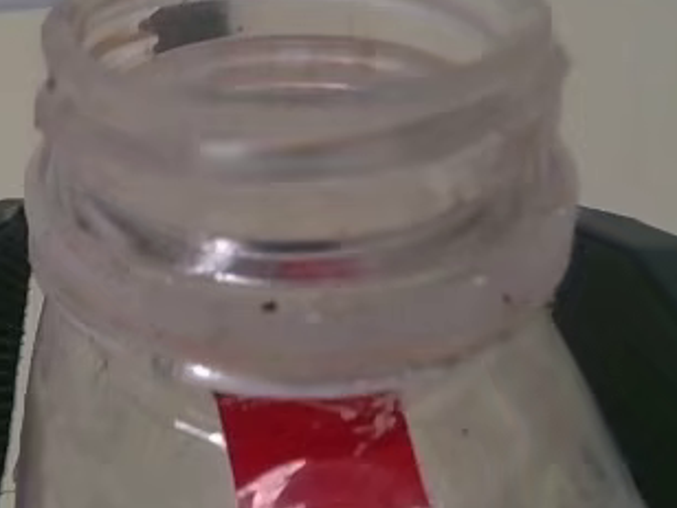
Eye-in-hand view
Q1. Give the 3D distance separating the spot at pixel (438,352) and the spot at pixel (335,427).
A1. Somewhere around 0.011 m.

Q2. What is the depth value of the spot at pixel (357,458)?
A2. 0.072 m or so.

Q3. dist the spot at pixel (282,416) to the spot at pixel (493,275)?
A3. About 0.021 m.

